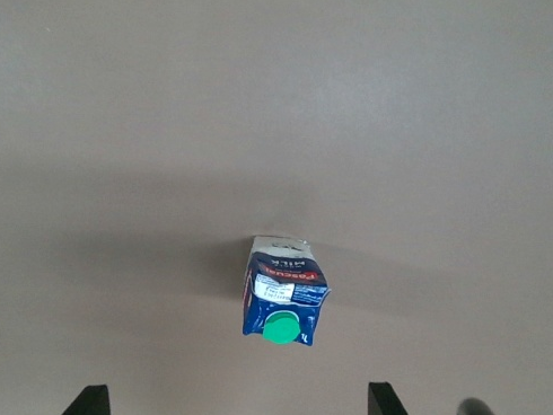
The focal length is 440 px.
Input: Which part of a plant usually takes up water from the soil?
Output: The roots
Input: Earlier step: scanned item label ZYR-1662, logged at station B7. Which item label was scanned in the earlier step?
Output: ZYR-1662
Input: In three-dimensional space, how far apart are the milk located at x=286, y=292 and the spot at pixel x=368, y=263? (Unit: millimeters) A rough figure will do.
Output: Around 233 millimetres, point to point.
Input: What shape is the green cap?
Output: Round, like a disc
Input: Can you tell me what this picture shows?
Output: A small blue and white carton with a green cap sits on a plain greyish surface, with dark gripper tips showing at the bottom edge.
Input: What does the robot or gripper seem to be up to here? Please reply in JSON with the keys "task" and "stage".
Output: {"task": "probably picking up the small carton", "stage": "approaching, not yet grasped"}
